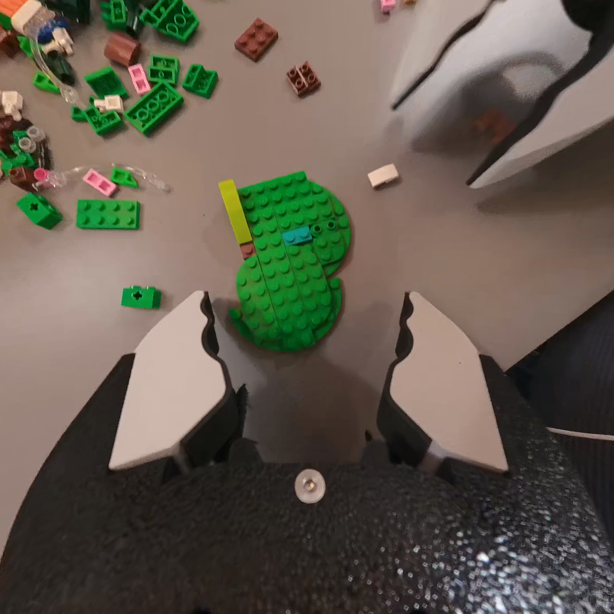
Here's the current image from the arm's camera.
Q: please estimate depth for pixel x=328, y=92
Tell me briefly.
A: Looking through the camera, pixel x=328, y=92 is about 16.2 cm away.
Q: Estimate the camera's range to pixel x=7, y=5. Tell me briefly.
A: Measured from the camera, pixel x=7, y=5 is 15.1 cm away.
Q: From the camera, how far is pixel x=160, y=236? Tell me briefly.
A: Pixel x=160, y=236 appears at a camera distance of 14.7 cm.
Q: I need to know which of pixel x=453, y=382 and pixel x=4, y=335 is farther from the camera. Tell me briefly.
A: Of pixel x=453, y=382 and pixel x=4, y=335, the more remote from the camera is pixel x=4, y=335.
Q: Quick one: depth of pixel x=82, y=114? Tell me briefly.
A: Along the camera's viewing axis, pixel x=82, y=114 is 14.8 cm out.
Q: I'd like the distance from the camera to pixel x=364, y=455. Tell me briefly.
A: In this image, the depth of pixel x=364, y=455 is roughly 5.8 cm.
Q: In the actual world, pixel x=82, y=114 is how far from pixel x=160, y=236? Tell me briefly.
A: The distance from pixel x=82, y=114 to pixel x=160, y=236 is 8.4 cm.
